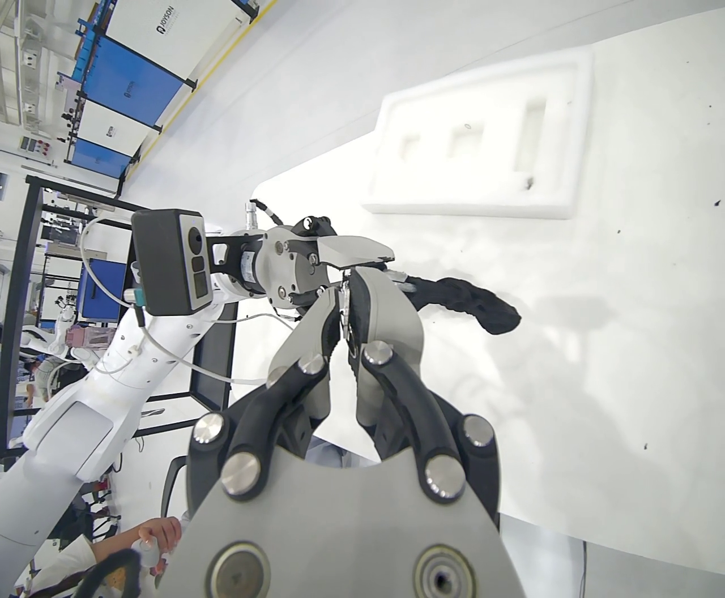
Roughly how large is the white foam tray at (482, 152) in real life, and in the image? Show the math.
Real span ≈ 31.6 cm
Opposite edges: (375, 125), (587, 132)
Span in pixels = √((587 - 375)² + (132 - 125)²) = 212 px
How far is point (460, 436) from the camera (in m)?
0.068
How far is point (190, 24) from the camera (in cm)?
223.5
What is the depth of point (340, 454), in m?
0.750
